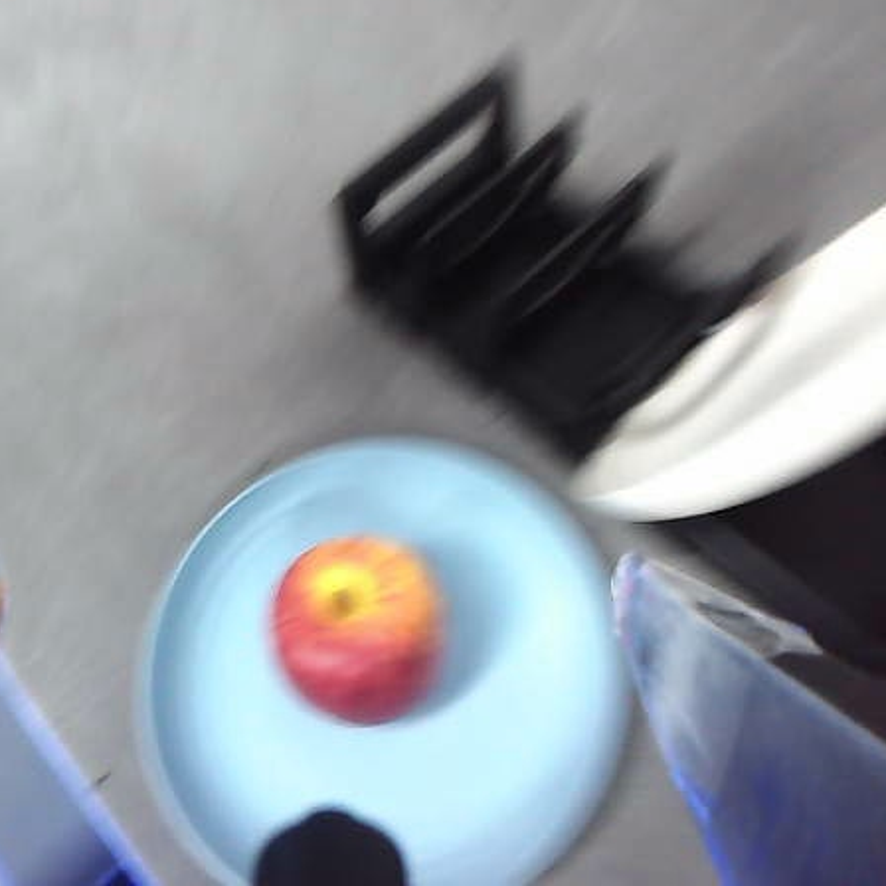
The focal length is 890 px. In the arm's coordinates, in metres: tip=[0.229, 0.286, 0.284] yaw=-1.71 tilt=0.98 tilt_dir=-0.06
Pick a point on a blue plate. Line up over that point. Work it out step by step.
Blue plate: at (487, 778)
Where the gripper would land: (387, 857)
Error right in the picture ≈ 0.042 m
Error up in the picture ≈ 0.027 m
Picture right, in the arm's axes = (cos(yaw), sin(yaw)) = (cos(-1.71), sin(-1.71)) = (-0.139, -0.990)
Picture up, in the arm's axes = (-sin(yaw), cos(yaw)) = (0.990, -0.139)
Move = error right * picture right + error up * picture up = 0.042 * (-0.139, -0.990) + 0.027 * (0.990, -0.139) = (0.021, -0.045) m
New position = tip + move = (0.229, 0.286) + (0.021, -0.045) = (0.250, 0.241) m
Distance to move = sqrt(0.021^2 + (-0.045)^2) = 0.050 m
Lined up already (within 0.02 m)? 0.050 >= 0.02, so no
